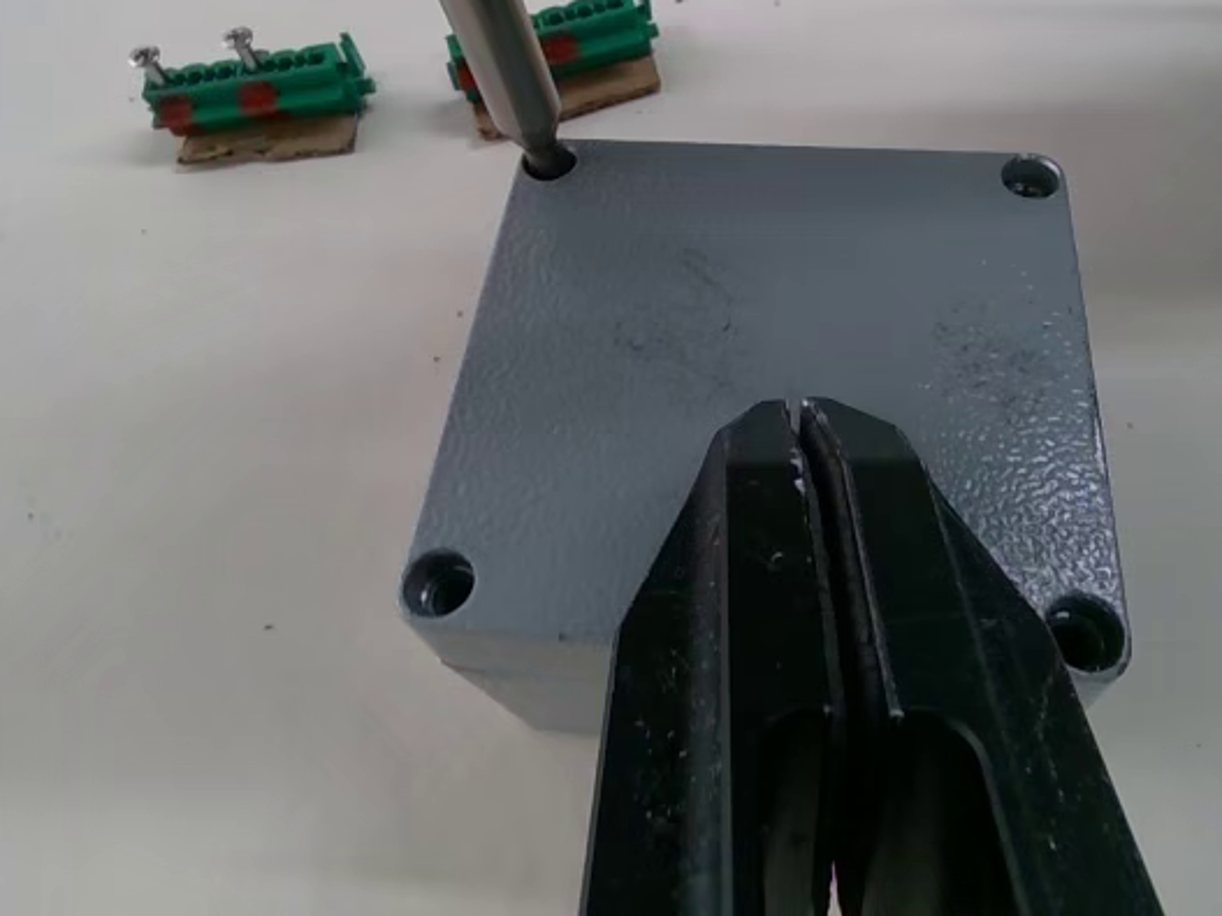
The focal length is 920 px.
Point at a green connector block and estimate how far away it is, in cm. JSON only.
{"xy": [318, 80], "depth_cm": 20.2}
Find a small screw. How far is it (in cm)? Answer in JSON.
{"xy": [147, 56], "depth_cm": 19.6}
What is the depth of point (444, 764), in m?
0.137
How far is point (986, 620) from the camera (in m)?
0.066
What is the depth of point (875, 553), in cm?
7.1
